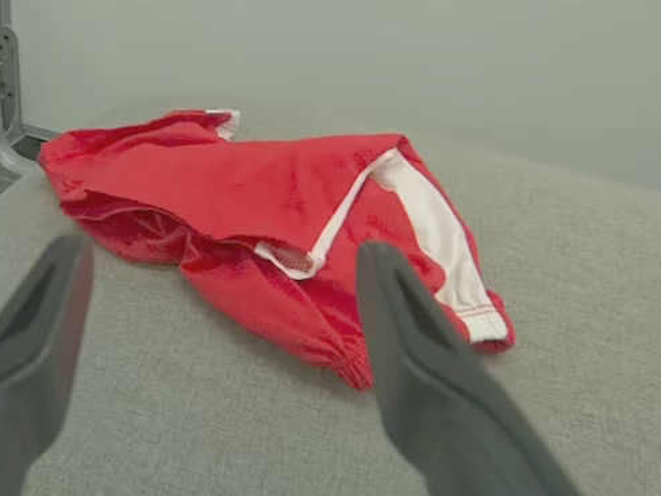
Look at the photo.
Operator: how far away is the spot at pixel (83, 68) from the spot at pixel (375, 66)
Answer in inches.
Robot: 17.3 inches.
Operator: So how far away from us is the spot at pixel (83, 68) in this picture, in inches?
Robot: 37.6 inches.
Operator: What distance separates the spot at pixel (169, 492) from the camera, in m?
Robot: 0.257 metres.
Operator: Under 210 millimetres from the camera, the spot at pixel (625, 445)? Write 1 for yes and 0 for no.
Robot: 0
